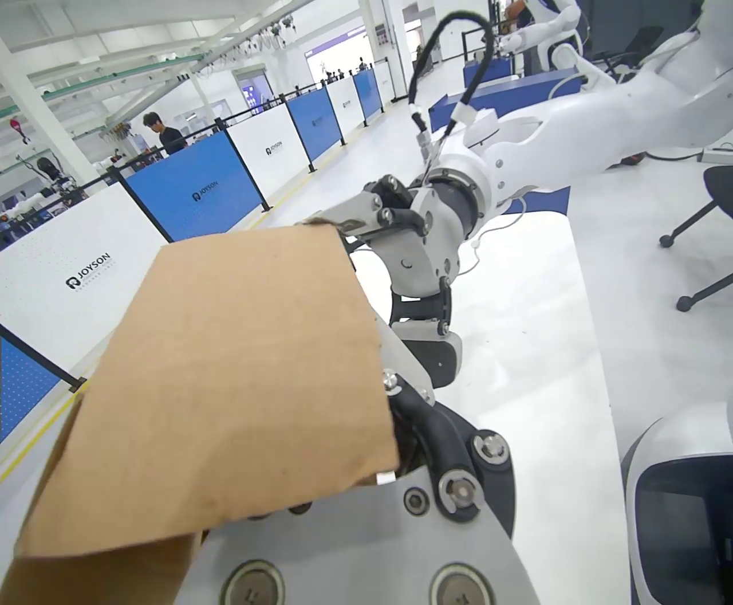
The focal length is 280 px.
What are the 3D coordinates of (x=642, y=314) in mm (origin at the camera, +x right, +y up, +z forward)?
(1162, -20, 1043)

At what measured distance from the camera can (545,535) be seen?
0.814 feet

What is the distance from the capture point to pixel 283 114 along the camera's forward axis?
3.870m

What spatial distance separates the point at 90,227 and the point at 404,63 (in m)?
7.292

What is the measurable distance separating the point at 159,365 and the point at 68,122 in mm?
8276

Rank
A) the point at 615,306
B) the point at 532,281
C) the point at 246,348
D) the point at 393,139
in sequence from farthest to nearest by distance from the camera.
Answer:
the point at 393,139, the point at 615,306, the point at 532,281, the point at 246,348

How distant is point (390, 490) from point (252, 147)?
13.811 ft

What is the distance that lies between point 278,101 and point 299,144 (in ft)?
2.035

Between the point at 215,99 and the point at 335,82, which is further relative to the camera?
the point at 215,99

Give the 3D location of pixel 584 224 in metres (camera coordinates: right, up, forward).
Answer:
(1.319, 0.493, 1.526)

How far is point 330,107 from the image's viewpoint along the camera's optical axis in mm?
4861

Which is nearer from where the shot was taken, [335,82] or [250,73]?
[335,82]

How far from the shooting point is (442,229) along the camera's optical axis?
0.198 metres

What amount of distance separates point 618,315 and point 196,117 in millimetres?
8021

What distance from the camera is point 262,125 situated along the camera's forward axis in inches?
140.32

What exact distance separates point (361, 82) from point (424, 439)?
7.463 metres

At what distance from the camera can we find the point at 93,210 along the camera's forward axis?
2.095 metres

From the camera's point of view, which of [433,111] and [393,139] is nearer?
[433,111]

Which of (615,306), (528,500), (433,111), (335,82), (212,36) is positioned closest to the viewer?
(528,500)

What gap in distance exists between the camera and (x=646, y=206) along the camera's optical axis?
1.462 meters

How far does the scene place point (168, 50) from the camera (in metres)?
5.363

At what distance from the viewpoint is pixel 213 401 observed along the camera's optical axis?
0.203 feet

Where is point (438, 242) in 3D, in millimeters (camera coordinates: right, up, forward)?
(58, 47, 194)
